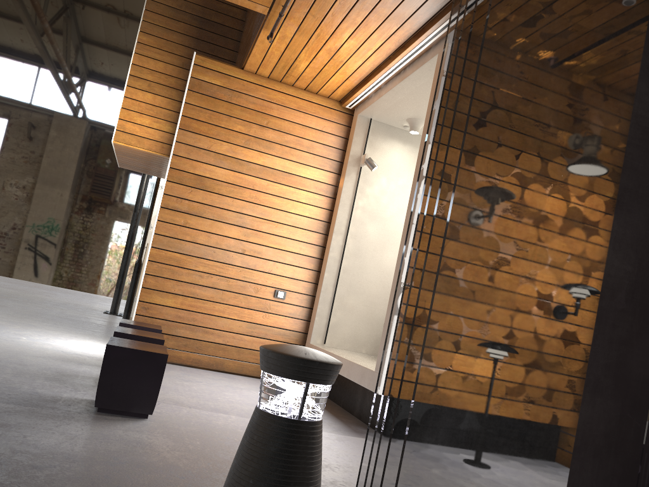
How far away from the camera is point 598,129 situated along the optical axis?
1535mm

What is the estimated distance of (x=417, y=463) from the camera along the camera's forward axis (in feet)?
4.48

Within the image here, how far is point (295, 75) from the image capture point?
5.62 meters

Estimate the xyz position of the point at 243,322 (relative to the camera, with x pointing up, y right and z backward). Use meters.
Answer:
(-0.52, -0.83, -5.73)

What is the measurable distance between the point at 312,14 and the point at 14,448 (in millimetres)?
3629

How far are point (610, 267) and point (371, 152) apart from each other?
15.1 feet

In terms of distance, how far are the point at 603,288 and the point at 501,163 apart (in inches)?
18.0

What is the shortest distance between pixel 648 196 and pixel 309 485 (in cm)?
128

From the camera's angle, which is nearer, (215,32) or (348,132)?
(348,132)

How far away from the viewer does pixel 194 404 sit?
12.9 ft

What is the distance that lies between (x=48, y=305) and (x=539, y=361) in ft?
30.0

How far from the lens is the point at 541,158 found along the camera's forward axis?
148cm

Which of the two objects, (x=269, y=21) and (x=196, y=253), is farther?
(x=196, y=253)

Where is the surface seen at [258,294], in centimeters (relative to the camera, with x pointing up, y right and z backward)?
(-24, -68, -578)

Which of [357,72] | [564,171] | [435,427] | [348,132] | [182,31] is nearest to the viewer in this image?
[435,427]

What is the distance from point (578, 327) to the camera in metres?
1.51

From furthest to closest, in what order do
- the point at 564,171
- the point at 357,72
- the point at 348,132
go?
1. the point at 348,132
2. the point at 357,72
3. the point at 564,171

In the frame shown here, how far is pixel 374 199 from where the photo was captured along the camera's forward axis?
5.98 m

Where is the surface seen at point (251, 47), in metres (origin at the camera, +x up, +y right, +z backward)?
(2.09, -0.68, -5.23)

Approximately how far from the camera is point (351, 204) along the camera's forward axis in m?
5.90

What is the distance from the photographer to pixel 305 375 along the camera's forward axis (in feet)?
5.46

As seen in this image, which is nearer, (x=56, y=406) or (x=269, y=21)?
(x=56, y=406)

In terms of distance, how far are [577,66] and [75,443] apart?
8.15ft
